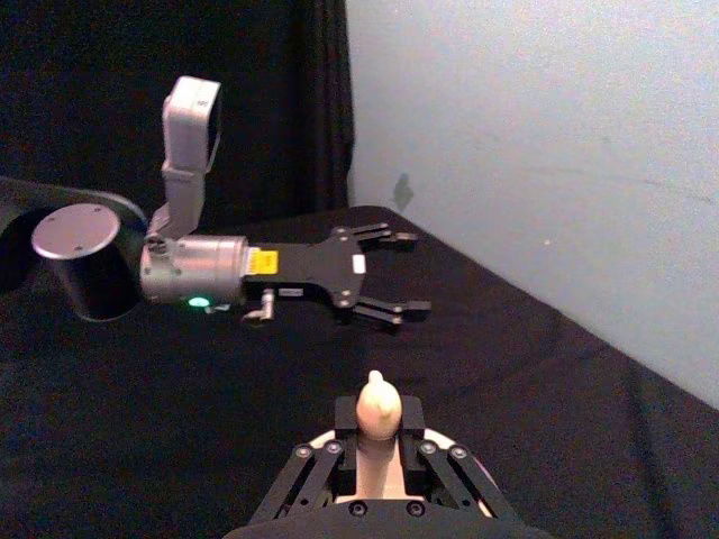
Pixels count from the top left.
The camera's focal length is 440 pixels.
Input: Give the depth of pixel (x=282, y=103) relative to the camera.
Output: 91.4 cm
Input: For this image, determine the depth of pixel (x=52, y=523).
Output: 29.8 cm
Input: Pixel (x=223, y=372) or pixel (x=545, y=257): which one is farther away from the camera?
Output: pixel (x=545, y=257)
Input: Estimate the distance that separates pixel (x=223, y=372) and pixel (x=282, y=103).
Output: 65.0 cm
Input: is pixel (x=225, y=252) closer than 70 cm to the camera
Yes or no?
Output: yes
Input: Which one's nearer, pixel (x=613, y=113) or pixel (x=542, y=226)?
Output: pixel (x=613, y=113)
